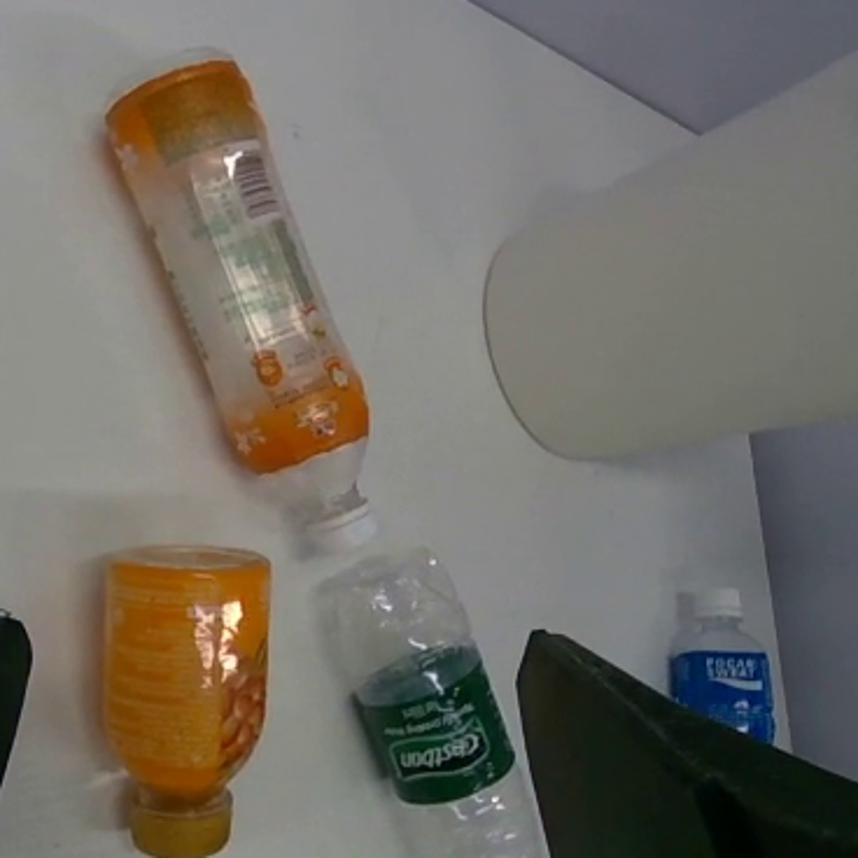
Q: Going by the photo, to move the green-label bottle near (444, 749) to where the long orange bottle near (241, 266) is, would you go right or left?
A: left
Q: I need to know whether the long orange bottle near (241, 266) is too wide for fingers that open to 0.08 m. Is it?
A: no
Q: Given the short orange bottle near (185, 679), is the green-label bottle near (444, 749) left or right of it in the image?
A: right
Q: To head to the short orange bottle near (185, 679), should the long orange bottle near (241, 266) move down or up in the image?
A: down
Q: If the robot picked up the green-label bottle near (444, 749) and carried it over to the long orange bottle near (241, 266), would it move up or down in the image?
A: up
